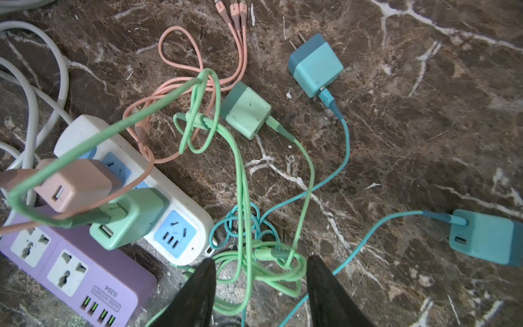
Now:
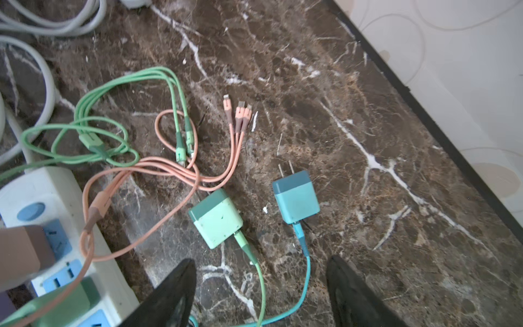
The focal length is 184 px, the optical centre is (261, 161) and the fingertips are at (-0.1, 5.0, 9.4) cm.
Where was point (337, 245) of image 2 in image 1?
[370, 104]
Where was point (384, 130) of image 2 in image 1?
out of view
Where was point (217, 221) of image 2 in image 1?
[246, 109]
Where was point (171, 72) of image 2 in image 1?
out of view
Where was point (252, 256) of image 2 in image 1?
[289, 133]
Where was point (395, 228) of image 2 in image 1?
[427, 68]
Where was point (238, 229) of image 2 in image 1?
[268, 112]
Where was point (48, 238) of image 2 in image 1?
[109, 169]
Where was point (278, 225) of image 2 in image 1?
[305, 105]
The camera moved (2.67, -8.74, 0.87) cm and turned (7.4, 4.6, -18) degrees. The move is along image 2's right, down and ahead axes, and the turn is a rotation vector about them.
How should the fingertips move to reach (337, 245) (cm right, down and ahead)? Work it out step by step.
In image 1: (370, 104)
Lens distortion: small, but non-square pixels can throw off triangulation
Estimated depth ~ 21.7 cm
Right of the camera ~ 9.0 cm
Down from the camera ~ 9.3 cm
From the fingertips = (right, down, depth) - fingertips = (9.0, 9.3, 21.7) - (-0.1, 5.0, 9.4) = (9.1, 4.3, 12.3) cm
Between the fingers? no
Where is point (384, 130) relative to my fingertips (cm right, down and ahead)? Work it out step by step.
In image 1: out of view, so can't triangulate
Estimated depth ~ 24.6 cm
Right of the camera ~ 16.5 cm
Down from the camera ~ -4.0 cm
From the fingertips = (right, down, depth) - fingertips = (16.5, -4.0, 24.6) - (-0.1, 5.0, 9.4) = (16.6, -9.0, 15.2) cm
Between the fingers? no
